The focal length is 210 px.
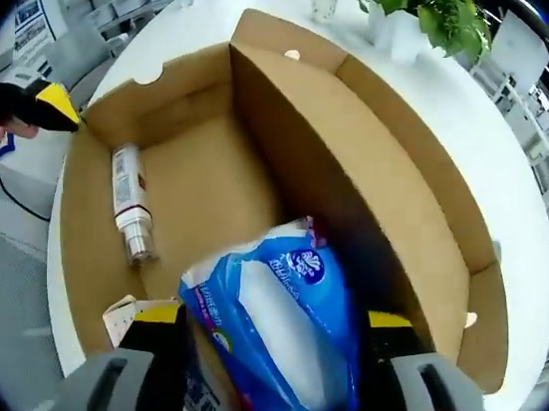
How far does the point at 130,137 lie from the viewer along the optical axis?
0.170 m

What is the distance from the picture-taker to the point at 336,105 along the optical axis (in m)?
0.146

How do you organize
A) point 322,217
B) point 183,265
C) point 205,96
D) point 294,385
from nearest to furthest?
1. point 294,385
2. point 322,217
3. point 183,265
4. point 205,96

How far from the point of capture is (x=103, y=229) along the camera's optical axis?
4.70 inches

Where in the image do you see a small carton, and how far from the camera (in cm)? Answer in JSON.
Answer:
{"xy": [128, 310], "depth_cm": 8.3}

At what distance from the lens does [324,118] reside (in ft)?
0.375

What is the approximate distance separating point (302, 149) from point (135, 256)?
14.6 cm

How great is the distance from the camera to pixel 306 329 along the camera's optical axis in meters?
0.088

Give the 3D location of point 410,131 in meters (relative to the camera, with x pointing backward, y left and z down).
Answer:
(-0.182, -0.145, -0.080)

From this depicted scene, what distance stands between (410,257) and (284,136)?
0.343 feet

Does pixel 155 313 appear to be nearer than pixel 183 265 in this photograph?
Yes

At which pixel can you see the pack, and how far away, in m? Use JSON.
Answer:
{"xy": [282, 337], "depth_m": 0.087}

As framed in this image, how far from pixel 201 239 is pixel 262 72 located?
5.25 inches

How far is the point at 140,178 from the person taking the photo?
0.167 m

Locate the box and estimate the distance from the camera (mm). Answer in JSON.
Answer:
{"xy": [382, 183], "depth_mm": 105}

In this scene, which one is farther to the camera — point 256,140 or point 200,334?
point 256,140

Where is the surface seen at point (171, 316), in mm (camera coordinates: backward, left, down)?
(-81, 48, 53)

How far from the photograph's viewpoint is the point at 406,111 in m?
0.179

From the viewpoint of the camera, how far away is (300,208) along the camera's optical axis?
158mm

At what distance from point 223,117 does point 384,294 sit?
21.8 centimetres

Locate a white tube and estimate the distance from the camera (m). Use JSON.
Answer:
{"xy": [130, 204], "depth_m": 0.142}
